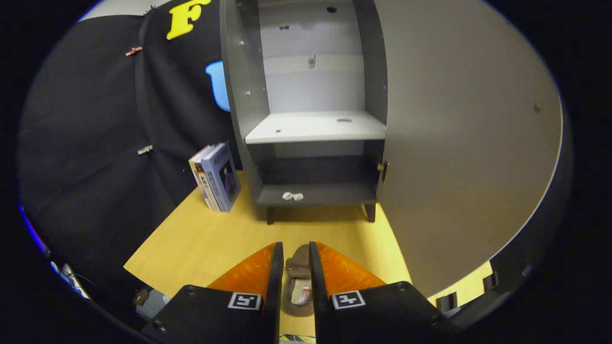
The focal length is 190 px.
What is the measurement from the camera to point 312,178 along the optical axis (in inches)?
23.99

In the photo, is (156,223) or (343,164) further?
(156,223)

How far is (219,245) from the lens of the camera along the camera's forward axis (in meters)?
0.501

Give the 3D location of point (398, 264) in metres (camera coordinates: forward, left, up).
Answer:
(0.415, -0.250, -0.287)

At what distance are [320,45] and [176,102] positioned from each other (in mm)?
660

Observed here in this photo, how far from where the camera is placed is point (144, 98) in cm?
60.6

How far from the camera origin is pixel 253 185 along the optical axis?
49.0 cm

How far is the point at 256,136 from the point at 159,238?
21.45 inches

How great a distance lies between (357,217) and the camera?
595 millimetres

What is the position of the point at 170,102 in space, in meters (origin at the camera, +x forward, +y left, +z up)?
(0.651, 0.614, 0.355)

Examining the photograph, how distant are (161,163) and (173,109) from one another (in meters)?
0.339

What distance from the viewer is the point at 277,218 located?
615 millimetres

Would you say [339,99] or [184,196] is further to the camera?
[184,196]

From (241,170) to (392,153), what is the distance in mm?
710

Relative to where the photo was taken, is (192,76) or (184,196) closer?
(192,76)

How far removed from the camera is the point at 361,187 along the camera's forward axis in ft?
1.797

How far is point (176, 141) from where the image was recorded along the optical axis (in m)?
0.759

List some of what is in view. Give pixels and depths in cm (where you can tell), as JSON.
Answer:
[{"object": "wooden floor", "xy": [198, 244], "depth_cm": 49.6}, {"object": "shoe cabinet", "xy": [315, 127], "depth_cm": 46.0}, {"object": "brown shoe", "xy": [298, 288]}]
